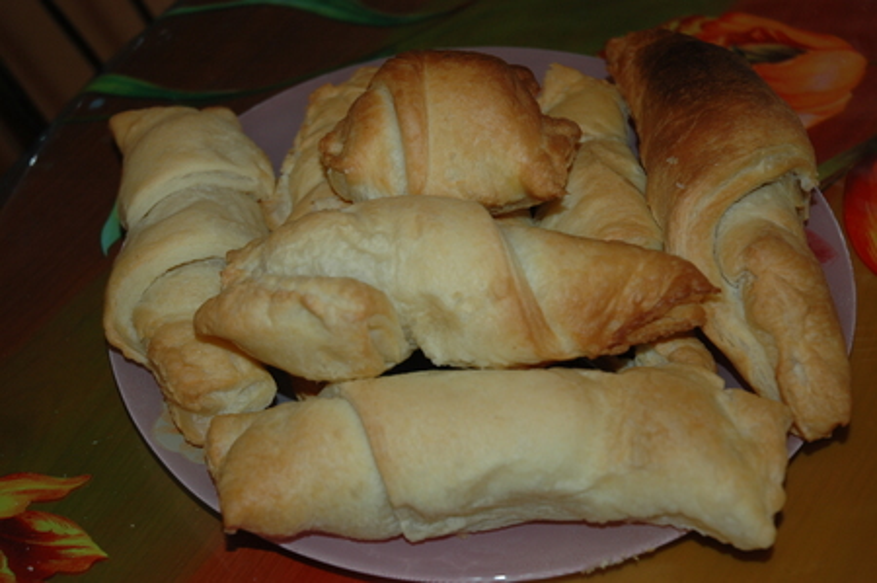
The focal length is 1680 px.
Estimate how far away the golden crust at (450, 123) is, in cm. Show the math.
Opposite edges: (322, 139), (573, 160)
Actual size ≈ 8.2 cm
Size in the image = √((573 − 322)² + (160 − 139)²) = 252 px
Depth = focal length × actual size / size in the image = 1680 × 8.2 / 252 = 54.7 cm
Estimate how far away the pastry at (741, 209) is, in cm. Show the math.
Opposite edges: (681, 33), (805, 439)
Actual size ≈ 13.9 cm
Size in the image = √((805 − 681)² + (439 − 33)²) = 425 px
Depth = focal length × actual size / size in the image = 1680 × 13.9 / 425 = 54.9 cm
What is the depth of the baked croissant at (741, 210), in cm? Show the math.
Opposite edges: (689, 37), (808, 440)
Actual size ≈ 13.8 cm
Size in the image = √((808 − 689)² + (440 − 37)²) = 420 px
Depth = focal length × actual size / size in the image = 1680 × 13.8 / 420 = 55.2 cm
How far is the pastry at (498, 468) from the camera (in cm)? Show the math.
Opposite edges: (207, 446), (786, 465)
Actual size ≈ 16.5 cm
Size in the image = √((786 − 207)² + (465 − 446)²) = 579 px
Depth = focal length × actual size / size in the image = 1680 × 16.5 / 579 = 47.9 cm
